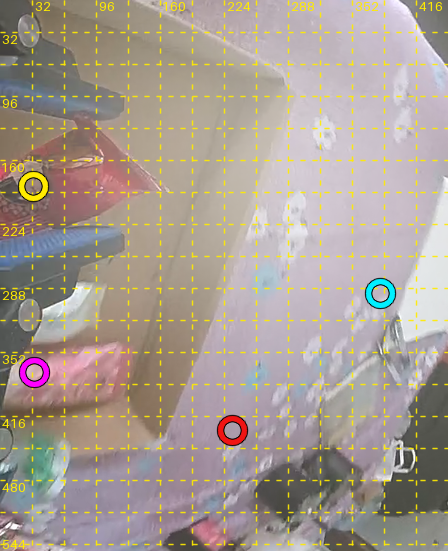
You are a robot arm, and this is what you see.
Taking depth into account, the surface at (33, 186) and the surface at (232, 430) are 28.3 centimetres apart.
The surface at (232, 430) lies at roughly 33.9 centimetres from the camera.
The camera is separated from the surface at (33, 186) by 10.4 centimetres.
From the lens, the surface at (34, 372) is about 18.9 centimetres away.
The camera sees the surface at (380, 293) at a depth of 38.2 centimetres.
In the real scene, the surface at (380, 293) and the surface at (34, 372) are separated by 30.1 centimetres, point to point.
